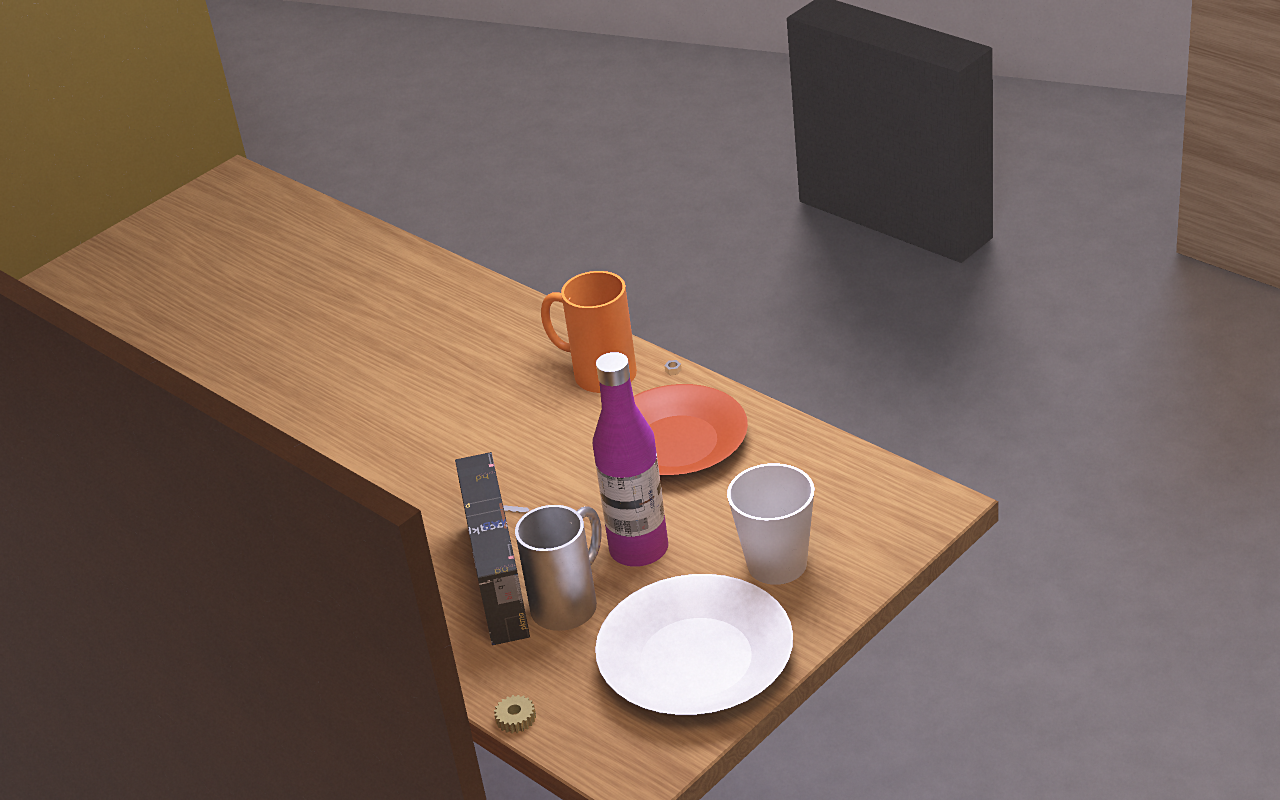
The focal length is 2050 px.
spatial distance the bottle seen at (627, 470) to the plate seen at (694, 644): 0.18m.
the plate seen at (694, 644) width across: 0.18m.
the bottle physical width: 0.06m.
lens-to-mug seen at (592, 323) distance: 2.20m.
